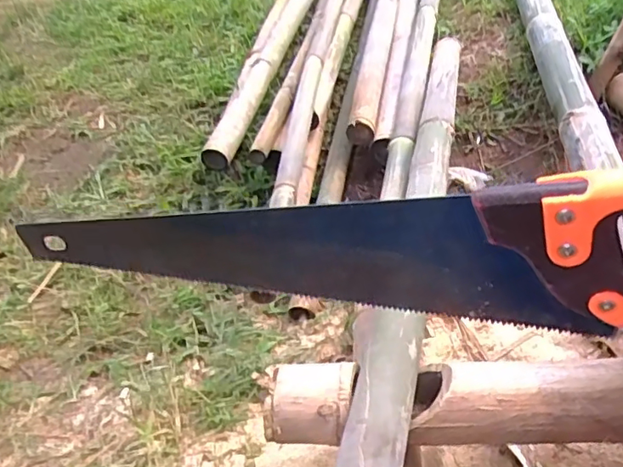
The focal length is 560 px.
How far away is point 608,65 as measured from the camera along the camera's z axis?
105.6cm

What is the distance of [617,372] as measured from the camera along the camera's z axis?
0.570 meters

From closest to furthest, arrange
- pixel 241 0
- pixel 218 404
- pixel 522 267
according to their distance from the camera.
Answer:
pixel 522 267
pixel 218 404
pixel 241 0

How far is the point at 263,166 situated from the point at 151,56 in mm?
845

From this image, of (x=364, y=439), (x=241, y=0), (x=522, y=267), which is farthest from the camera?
(x=241, y=0)

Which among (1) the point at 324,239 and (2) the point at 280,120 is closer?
(1) the point at 324,239

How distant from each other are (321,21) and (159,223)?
1.182m

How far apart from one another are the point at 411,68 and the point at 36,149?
1050mm

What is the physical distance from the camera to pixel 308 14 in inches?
64.76

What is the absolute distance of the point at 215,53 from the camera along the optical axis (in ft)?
5.591

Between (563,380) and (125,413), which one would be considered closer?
(563,380)

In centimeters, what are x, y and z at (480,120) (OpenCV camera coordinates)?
(38.1, -25.4, 121.4)

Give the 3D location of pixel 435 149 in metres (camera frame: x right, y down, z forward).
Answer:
(0.213, -0.143, 0.933)

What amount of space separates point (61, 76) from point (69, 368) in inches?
46.21

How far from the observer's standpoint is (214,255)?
1.373ft

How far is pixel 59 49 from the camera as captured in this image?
207.1 centimetres

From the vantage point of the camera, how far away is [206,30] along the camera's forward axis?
1846mm

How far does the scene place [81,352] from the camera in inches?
40.31

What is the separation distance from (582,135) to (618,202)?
27.40 inches

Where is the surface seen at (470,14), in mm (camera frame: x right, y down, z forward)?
(433, -597, 1467)

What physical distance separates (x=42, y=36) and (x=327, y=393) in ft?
6.779

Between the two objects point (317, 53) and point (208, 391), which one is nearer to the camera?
point (208, 391)

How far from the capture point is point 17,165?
1.591 m
